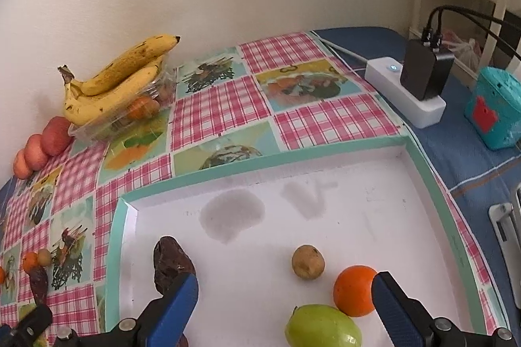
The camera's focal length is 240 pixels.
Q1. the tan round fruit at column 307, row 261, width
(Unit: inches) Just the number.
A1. 1.0

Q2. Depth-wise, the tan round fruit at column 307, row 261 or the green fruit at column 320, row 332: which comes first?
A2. green fruit

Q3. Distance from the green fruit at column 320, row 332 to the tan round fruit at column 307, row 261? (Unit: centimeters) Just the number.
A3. 5.2

